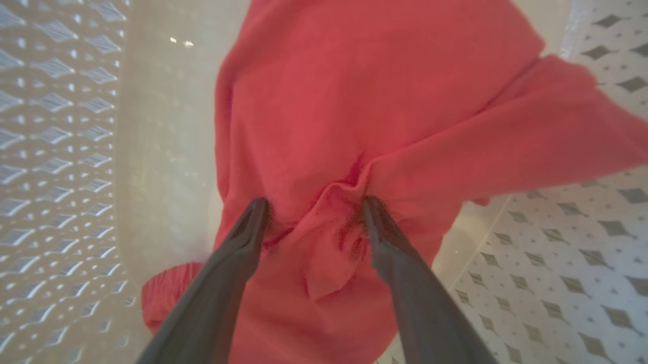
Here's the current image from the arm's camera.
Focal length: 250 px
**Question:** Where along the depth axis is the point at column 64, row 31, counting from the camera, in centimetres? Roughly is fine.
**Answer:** ~7 cm.

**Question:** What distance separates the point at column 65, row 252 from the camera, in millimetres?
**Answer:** ~99 mm.

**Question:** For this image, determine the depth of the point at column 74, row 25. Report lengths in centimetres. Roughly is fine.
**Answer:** ~7 cm.

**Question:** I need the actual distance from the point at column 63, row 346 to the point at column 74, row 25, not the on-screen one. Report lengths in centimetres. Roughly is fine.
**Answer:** ~13 cm.

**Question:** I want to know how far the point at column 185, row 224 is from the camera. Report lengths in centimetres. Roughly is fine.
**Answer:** ~13 cm.

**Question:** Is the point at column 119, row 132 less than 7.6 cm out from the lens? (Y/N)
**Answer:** N.

